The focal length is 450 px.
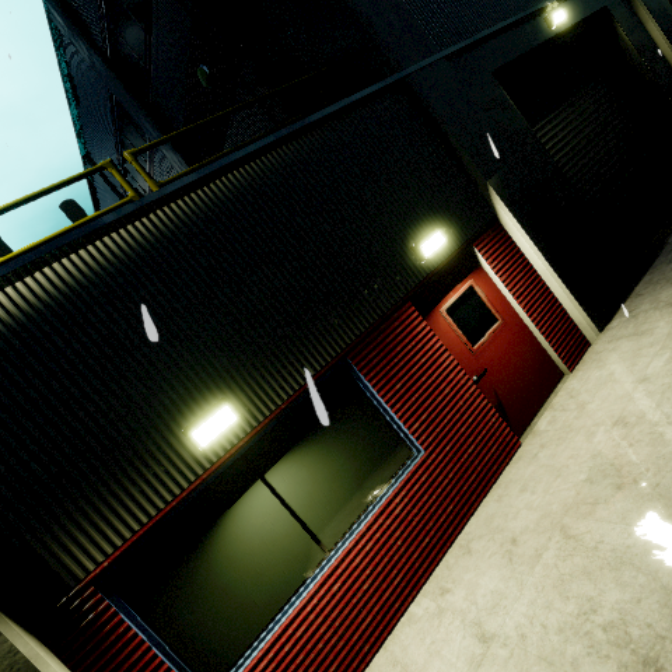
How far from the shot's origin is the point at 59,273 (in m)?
4.45

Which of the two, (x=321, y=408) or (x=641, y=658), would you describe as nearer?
(x=321, y=408)

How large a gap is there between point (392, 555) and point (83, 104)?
1903cm

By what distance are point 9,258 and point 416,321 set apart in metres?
4.48

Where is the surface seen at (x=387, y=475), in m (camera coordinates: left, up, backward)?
(-0.62, -1.63, -5.23)

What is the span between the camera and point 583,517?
3919 mm

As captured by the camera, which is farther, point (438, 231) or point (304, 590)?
point (438, 231)

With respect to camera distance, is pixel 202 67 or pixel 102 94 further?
pixel 102 94

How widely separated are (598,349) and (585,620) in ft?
13.8

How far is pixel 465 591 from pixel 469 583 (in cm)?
9

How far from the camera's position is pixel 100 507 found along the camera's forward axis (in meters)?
4.13

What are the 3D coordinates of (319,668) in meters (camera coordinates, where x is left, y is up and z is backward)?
(0.13, -3.21, -4.41)

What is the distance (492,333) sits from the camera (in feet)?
20.5

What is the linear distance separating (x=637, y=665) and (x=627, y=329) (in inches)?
186

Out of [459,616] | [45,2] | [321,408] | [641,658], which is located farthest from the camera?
[45,2]

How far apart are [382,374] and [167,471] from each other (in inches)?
97.9

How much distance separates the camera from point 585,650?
296 cm

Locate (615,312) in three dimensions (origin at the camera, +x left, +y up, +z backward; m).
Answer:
(-4.55, 0.37, -6.85)

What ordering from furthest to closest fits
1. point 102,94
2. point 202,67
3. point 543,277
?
point 102,94
point 202,67
point 543,277

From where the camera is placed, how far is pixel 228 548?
450cm

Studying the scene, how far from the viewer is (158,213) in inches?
193

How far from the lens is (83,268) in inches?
178

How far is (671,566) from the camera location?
297cm
